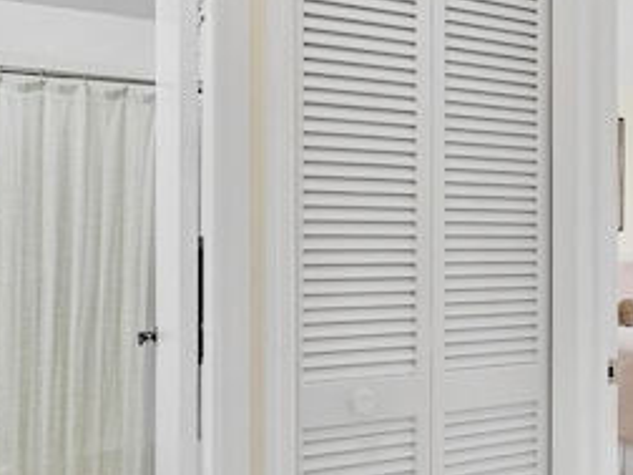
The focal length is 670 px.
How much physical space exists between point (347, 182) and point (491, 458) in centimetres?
66

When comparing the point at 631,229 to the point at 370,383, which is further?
the point at 631,229

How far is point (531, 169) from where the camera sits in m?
1.41

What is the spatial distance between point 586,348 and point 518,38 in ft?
2.22

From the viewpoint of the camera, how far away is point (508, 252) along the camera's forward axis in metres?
1.39

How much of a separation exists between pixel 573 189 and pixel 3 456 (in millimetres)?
2421

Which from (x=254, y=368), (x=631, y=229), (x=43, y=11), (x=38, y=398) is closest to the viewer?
(x=254, y=368)

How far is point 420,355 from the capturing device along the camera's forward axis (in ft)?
4.35

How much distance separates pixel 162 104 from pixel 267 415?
103 centimetres

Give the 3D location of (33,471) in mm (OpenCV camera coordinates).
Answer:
(-1071, 913, 2790)

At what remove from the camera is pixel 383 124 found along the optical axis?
131 centimetres

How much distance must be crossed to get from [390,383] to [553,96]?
710 mm

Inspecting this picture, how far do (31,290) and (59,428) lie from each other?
56 cm

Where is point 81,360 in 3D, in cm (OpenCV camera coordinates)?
(-91, 50, 285)

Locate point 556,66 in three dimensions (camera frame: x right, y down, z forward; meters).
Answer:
(0.53, -0.37, 1.41)

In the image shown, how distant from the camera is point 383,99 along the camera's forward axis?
4.29 feet

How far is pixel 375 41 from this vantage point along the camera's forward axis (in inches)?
51.4

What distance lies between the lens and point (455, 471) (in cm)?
135

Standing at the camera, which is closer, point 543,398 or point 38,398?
point 543,398

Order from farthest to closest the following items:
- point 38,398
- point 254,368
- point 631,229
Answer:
point 631,229
point 38,398
point 254,368

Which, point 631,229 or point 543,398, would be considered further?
point 631,229

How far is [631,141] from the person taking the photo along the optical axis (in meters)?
4.73

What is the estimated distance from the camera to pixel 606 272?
4.49ft
